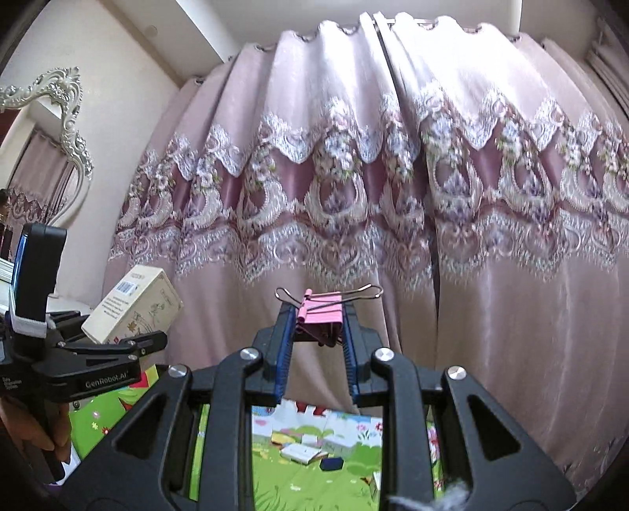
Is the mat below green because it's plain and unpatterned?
No, the mat has colourful printed pictures on it.

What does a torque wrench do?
It tightens a fastener to a chosen torque.

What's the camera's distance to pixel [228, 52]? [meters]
The image puts pixel [228, 52] at a depth of 1.102 m.

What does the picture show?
A black two-fingered gripper holds a pink binder clip in front of mauve curtains, while another gripper at the left holds a small whitish box above a colourful mat.

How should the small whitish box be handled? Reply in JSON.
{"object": "small whitish box", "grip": "gentle, on opposite sides", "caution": "avoid crushing the cardboard"}

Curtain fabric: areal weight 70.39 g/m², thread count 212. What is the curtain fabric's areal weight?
70.39 g/m²

